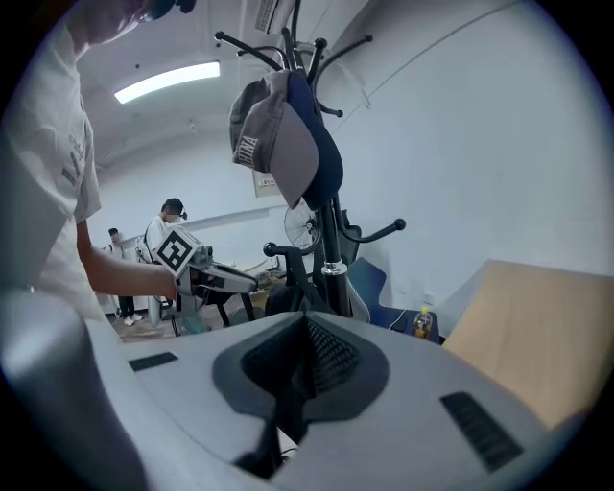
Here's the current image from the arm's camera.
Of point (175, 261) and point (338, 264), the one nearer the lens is point (175, 261).
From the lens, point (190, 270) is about 21 centimeters away.
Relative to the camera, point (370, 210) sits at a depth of 137 centimeters.
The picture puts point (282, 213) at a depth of 265 centimeters.
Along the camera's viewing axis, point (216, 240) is 226 centimeters out.
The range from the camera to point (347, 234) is 28 centimeters.
